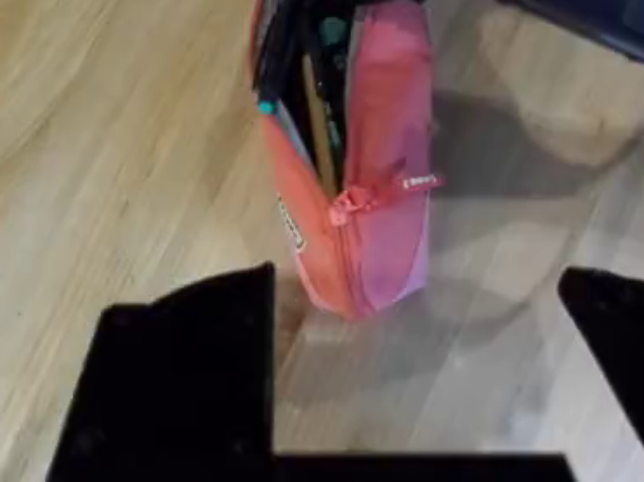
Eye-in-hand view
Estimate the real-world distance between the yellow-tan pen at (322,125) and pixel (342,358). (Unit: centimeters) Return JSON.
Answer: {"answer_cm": 14.9}
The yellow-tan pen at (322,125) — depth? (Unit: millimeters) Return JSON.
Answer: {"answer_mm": 394}
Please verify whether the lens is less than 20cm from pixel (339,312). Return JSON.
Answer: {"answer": false}
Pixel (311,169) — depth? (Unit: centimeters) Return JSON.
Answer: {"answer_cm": 33.4}
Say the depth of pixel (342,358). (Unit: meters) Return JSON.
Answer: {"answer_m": 0.411}
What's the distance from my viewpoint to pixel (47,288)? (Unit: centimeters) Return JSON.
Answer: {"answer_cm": 42.4}
